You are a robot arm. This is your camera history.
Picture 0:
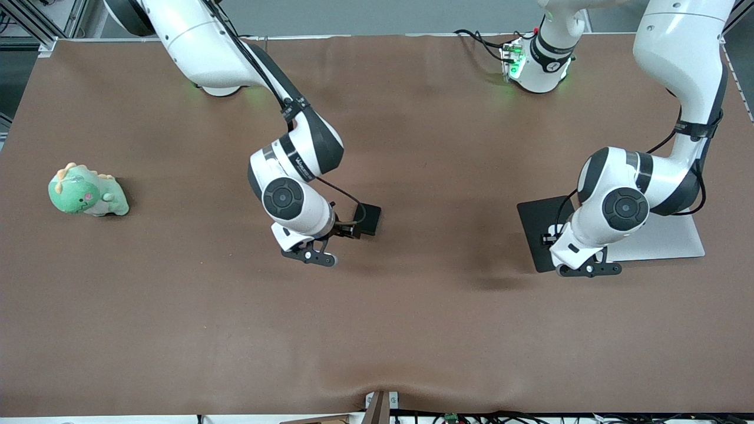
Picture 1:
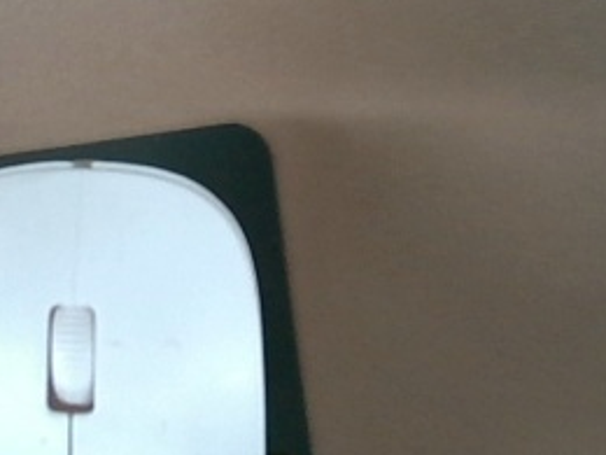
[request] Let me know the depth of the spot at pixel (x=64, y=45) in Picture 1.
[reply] about 23.2 cm
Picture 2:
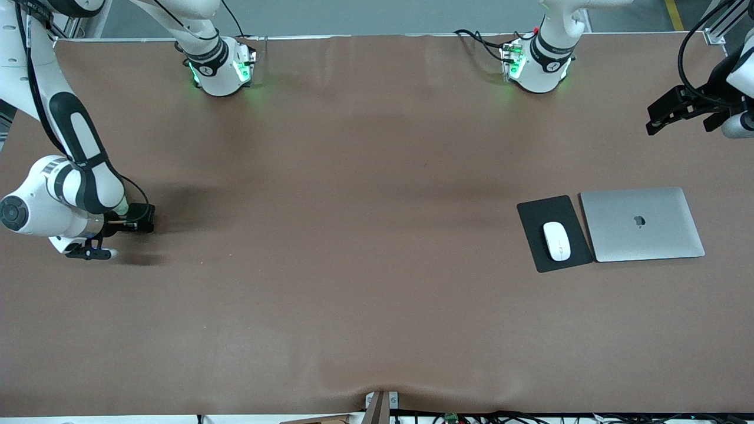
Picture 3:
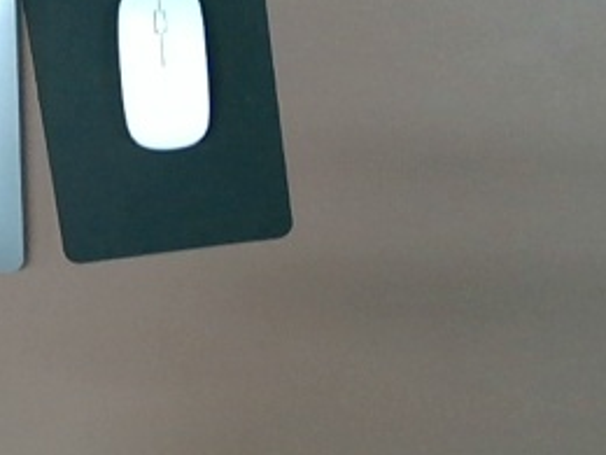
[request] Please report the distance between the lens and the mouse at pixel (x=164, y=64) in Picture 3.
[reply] about 59.4 cm
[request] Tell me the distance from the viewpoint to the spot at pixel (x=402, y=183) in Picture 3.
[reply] about 65.5 cm
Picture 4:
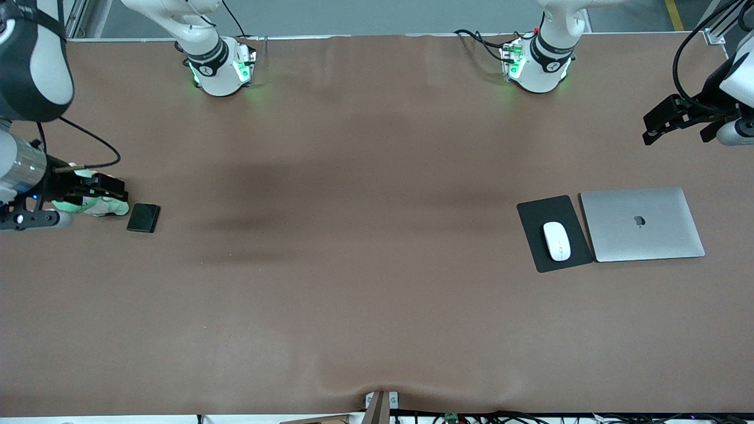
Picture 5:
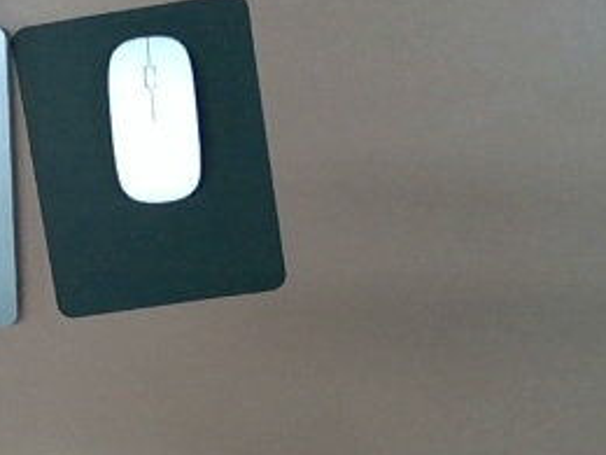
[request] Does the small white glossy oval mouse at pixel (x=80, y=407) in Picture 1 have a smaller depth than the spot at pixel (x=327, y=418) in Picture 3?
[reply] yes
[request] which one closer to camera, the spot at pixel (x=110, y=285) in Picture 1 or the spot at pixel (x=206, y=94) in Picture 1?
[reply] the spot at pixel (x=110, y=285) in Picture 1
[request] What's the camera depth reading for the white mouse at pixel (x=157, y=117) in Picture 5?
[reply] about 59.9 cm
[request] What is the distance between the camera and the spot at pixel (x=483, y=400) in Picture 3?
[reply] about 69.9 cm
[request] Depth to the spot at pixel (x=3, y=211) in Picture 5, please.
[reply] about 60.5 cm
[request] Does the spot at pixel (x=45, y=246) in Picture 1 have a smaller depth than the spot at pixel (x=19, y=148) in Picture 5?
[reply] yes
